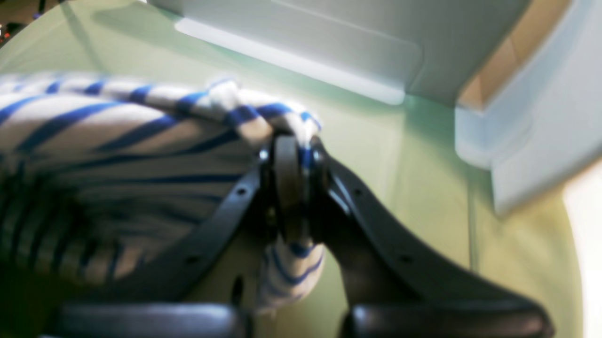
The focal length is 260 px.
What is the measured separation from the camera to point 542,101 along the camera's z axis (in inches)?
14.36

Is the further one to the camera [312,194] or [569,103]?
[569,103]

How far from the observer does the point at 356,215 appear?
7.2 centimetres

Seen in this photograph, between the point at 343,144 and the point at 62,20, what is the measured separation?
22.32 inches

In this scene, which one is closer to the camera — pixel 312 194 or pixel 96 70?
pixel 312 194

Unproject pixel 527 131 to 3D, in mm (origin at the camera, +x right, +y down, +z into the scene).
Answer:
(331, -56, 374)

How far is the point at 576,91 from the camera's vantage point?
1.037ft

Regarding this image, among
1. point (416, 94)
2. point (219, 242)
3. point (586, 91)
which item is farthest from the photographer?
point (416, 94)

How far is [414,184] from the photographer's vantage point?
0.402 meters

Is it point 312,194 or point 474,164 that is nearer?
point 312,194

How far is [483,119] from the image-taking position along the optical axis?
49.9 centimetres

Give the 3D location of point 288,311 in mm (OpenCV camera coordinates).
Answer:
(-14, 153, 277)

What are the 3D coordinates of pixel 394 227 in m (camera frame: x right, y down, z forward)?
(0.024, 0.015, 0.067)

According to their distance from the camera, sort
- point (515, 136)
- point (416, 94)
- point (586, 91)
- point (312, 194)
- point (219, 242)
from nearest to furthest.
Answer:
1. point (219, 242)
2. point (312, 194)
3. point (586, 91)
4. point (515, 136)
5. point (416, 94)

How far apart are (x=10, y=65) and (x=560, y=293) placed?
862mm

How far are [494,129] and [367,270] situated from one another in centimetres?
51.2

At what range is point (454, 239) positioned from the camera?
358 millimetres

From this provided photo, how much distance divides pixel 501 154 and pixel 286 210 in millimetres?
453

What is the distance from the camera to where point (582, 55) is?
328 millimetres

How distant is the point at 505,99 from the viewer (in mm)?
451

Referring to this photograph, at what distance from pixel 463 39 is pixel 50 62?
2.235 feet

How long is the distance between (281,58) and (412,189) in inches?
14.01

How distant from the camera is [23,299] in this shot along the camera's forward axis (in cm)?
21.7
